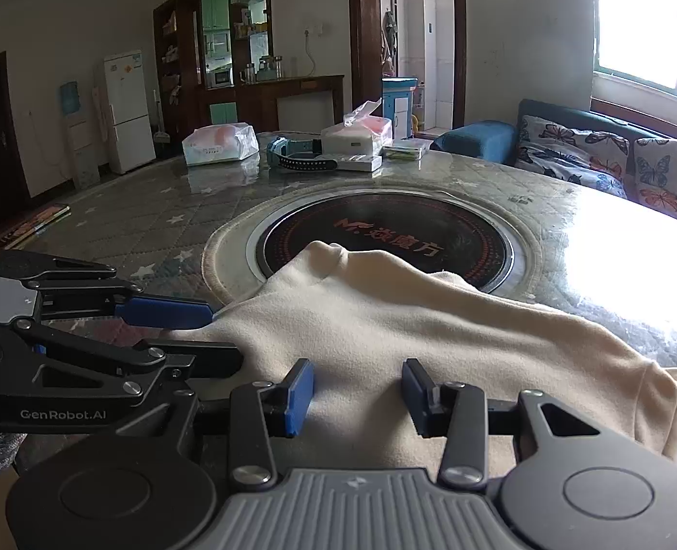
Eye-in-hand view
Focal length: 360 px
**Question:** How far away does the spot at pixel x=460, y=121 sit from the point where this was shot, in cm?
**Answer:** 200.0

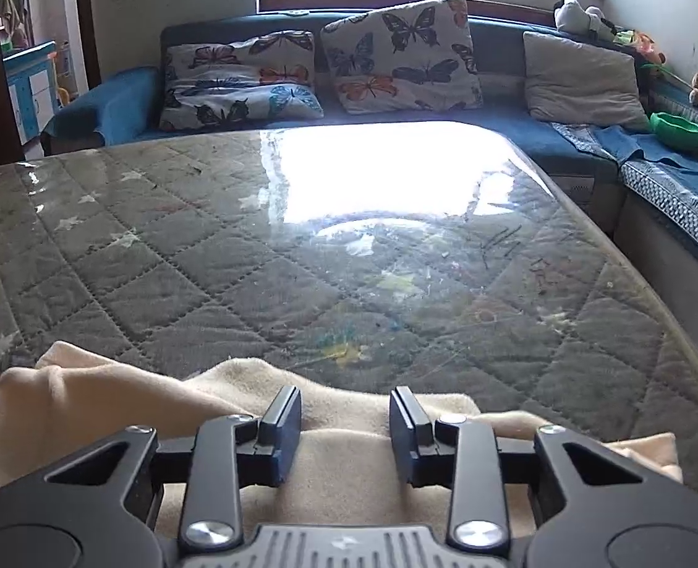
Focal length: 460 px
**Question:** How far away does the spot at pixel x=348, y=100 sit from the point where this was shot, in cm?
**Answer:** 164.0

